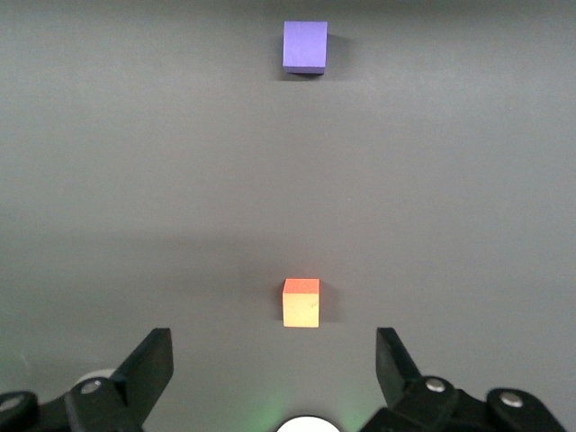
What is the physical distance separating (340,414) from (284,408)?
11.4 centimetres

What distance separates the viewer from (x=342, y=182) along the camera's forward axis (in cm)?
59.3

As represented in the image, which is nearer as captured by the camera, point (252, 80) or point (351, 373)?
point (252, 80)

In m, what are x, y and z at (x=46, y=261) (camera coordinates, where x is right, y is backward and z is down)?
(-0.478, -0.675, 0.086)

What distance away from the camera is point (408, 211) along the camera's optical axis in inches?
23.42

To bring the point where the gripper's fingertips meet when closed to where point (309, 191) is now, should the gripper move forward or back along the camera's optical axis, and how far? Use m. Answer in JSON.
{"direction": "forward", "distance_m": 0.438}

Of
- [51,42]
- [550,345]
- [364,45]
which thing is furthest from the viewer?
[550,345]

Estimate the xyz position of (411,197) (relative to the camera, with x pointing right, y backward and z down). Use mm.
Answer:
(205, -589, -33)

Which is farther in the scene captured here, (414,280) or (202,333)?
(202,333)

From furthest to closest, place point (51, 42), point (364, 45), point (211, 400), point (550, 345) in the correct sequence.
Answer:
point (211, 400)
point (550, 345)
point (51, 42)
point (364, 45)

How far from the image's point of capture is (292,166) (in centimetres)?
59.4

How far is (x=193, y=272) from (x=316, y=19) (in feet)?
1.583

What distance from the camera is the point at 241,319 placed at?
0.669 metres

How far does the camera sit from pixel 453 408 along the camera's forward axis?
9.6 centimetres

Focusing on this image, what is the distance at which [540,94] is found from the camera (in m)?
0.535

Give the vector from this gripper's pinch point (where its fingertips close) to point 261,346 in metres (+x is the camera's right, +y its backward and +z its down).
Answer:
(-0.046, -0.516, 0.194)

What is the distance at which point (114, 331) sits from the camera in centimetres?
69.8

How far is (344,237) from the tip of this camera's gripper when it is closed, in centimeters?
46.4

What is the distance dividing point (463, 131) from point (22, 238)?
826mm

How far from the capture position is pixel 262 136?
586 millimetres

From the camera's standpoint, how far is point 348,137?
575mm

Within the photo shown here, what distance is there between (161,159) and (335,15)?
37.1cm

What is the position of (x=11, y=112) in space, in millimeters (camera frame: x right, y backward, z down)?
(-496, -613, -186)

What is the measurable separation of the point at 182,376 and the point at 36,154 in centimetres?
51.0

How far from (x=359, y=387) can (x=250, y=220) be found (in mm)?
393

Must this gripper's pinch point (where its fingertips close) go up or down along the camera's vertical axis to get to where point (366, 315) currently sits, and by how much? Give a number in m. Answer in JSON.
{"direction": "down", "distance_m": 0.123}

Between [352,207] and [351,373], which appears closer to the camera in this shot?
[352,207]
